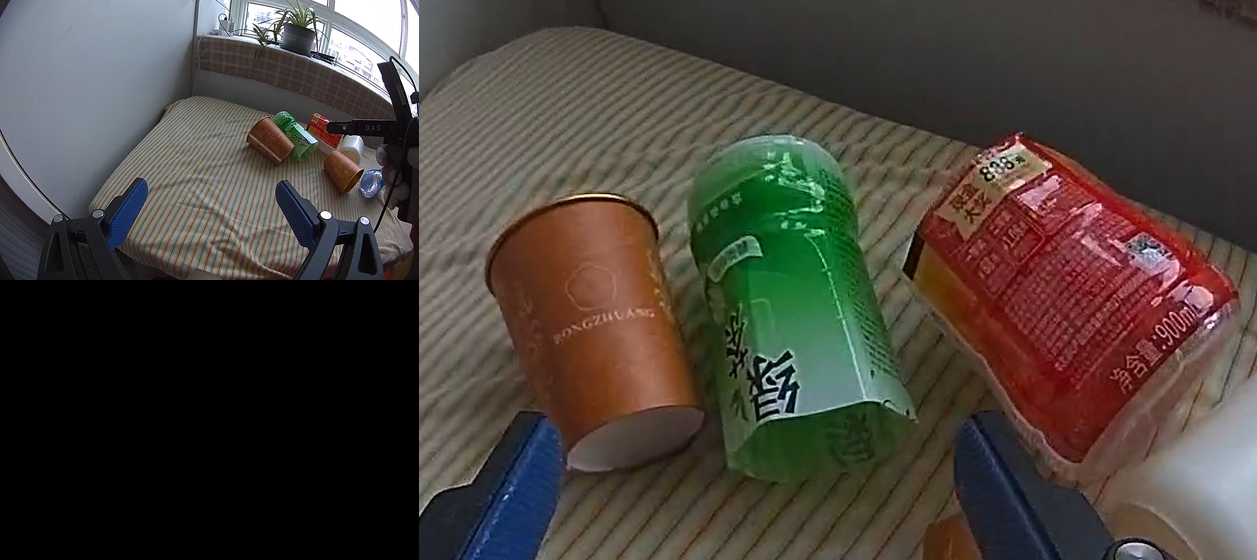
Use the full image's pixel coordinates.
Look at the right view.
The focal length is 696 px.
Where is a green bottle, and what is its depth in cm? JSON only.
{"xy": [791, 313], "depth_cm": 21.1}
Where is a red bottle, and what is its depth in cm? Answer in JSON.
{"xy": [1078, 303], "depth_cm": 17.8}
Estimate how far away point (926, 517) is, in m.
0.217
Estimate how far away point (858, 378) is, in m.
0.195
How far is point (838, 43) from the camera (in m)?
0.460
